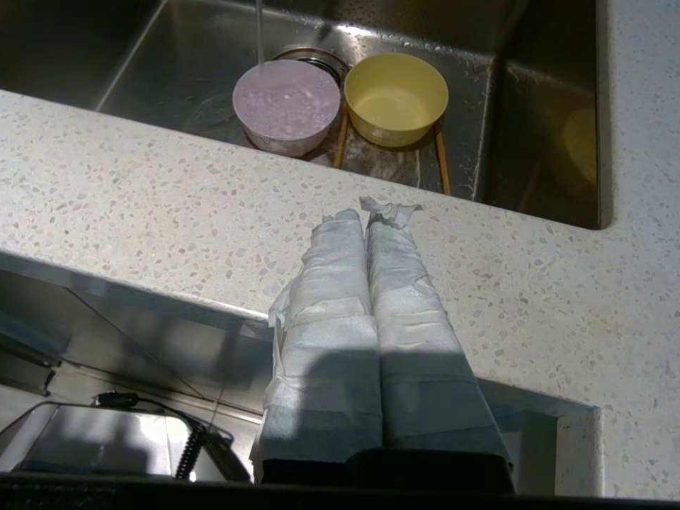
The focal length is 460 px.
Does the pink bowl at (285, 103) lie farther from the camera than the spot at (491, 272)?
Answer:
Yes
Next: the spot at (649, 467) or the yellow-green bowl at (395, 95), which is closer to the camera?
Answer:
spot at (649, 467)
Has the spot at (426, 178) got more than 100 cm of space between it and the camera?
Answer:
No
